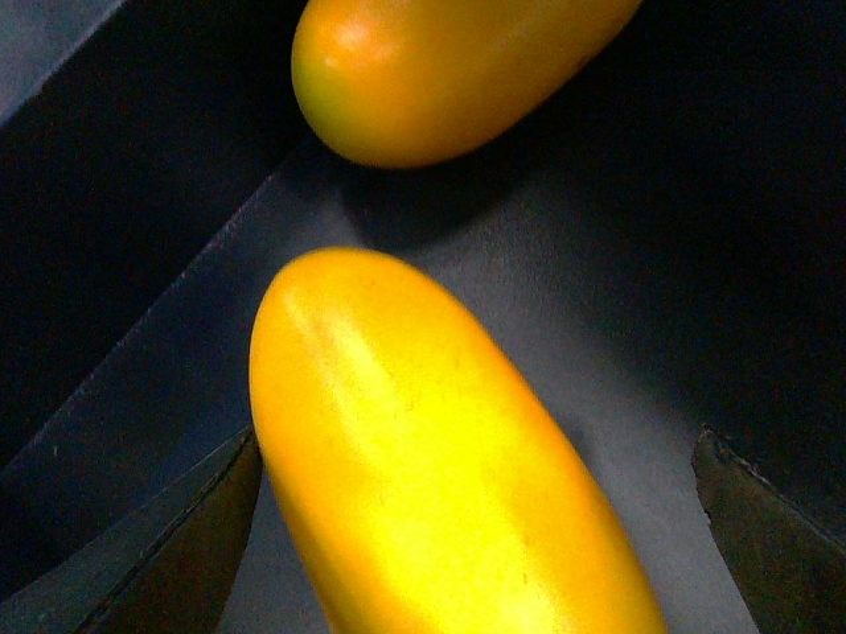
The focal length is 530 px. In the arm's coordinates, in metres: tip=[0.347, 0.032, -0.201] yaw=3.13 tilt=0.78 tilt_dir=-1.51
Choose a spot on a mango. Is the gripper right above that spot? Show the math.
Mango: at (424, 462)
Where the gripper would land: (464, 441)
Error right in the picture: about -0.006 m
Error up in the picture: about -0.004 m
Picture right, in the arm's axes = (cos(yaw), sin(yaw)) = (cos(3.13), sin(3.13)) = (-1.000, 0.012)
Picture up, in the arm's axes = (-sin(yaw), cos(yaw)) = (-0.012, -1.000)
Move = error right * picture right + error up * picture up = -0.006 * (-1.000, 0.012) + (-0.004) * (-0.012, -1.000) = (0.006, 0.004) m
Target = tip + move = (0.347, 0.032) + (0.006, 0.004) = (0.353, 0.036) m
Length of the move = sqrt(0.006^2 + 0.004^2) = 0.007 m
Lined up (within 0.02 m)? 0.007 < 0.02, so yes
